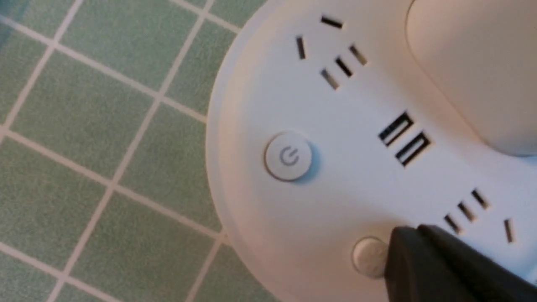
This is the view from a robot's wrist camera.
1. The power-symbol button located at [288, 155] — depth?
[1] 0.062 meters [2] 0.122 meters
2
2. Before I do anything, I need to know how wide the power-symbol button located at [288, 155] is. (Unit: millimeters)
15 millimeters.
